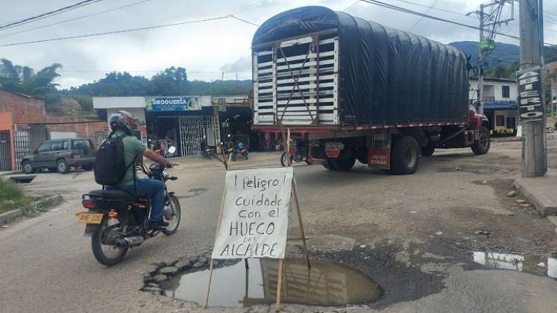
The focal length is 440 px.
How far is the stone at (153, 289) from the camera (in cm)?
430.5
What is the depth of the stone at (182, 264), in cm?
496.3
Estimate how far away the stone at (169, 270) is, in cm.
478.5
